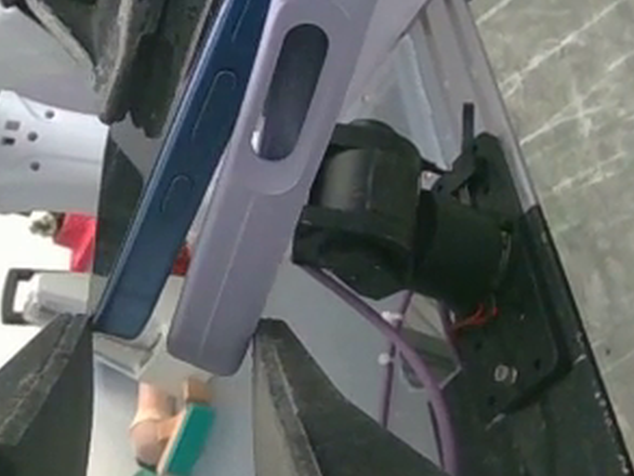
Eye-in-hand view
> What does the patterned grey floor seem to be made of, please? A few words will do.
Stone or tile, it seems.
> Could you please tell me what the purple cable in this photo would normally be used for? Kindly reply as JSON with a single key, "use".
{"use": "carrying electrical power or signals"}
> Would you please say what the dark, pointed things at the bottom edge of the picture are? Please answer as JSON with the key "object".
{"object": "gripper fingers"}
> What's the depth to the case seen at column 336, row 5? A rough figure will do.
108 mm
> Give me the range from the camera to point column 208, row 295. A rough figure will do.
133 mm
